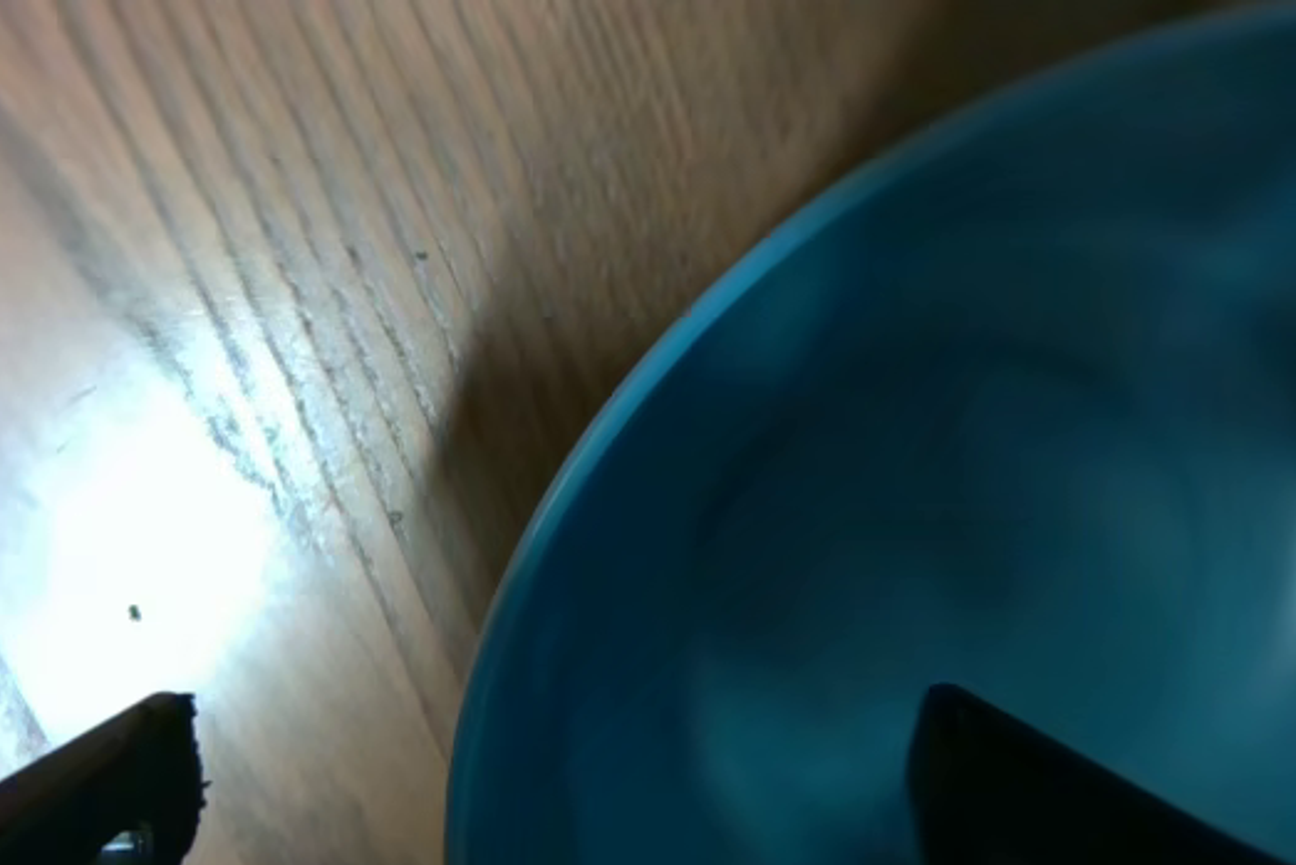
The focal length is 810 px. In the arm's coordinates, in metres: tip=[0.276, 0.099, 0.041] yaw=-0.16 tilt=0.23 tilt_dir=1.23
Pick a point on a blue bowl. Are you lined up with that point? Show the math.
Blue bowl: pixel (930, 422)
Spot straight below the gripper: (520, 563)
Error right in the image ~ 0.070 m
Error up in the image ~ 0.029 m
Image right, in the arm's axes = (cos(yaw), sin(yaw)) = (cos(-0.16), sin(-0.16)) = (0.987, -0.159)
Image up, in the arm's axes = (-sin(yaw), cos(yaw)) = (0.159, 0.987)
Move = error right * image right + error up * image up = 0.070 * (0.987, -0.159) + 0.029 * (0.159, 0.987) = (0.074, 0.017) m
Goal = tip + move = (0.276, 0.099) + (0.074, 0.017) = (0.350, 0.116) m
Distance to move = sqrt(0.074**2 + 0.017**2) = 0.076 m
Lined up (within 0.02 m)? 0.076 >= 0.02, so no
